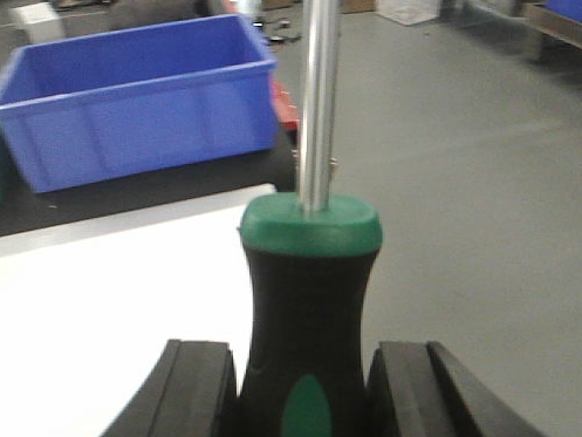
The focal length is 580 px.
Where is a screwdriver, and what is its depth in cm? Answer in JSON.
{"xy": [310, 241], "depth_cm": 9.8}
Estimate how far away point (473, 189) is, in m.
2.354
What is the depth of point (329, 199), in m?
0.106
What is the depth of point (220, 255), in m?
0.917
